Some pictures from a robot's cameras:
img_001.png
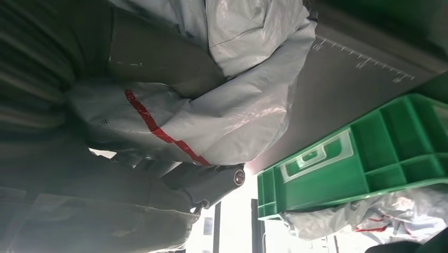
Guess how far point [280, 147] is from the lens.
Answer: 14.2 in.
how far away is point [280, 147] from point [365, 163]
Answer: 4.8 in.
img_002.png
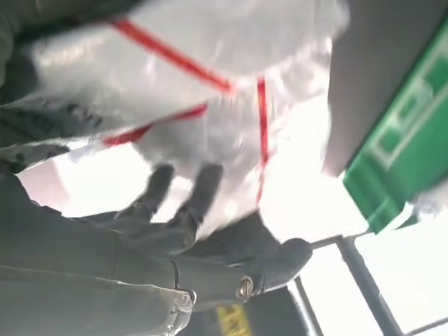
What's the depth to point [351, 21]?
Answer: 9.1 in.
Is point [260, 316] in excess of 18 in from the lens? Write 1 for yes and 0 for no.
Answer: 0
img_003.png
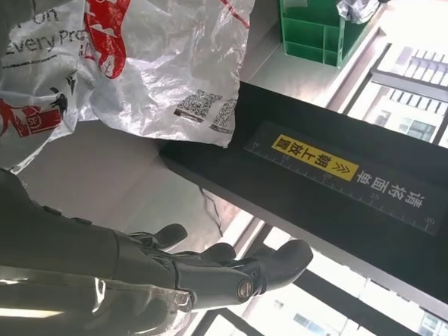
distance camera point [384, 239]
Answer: 10.4 in.
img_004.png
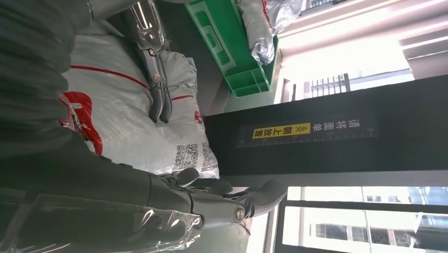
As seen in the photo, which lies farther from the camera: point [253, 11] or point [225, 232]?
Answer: Point [225, 232].
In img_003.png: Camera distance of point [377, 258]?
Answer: 10.2 in.
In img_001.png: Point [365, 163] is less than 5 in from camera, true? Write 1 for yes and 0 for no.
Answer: 0
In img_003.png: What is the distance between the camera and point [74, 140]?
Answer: 10.6 in.
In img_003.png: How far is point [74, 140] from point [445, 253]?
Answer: 12.1 in.
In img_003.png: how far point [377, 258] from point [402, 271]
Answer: 0.8 in.
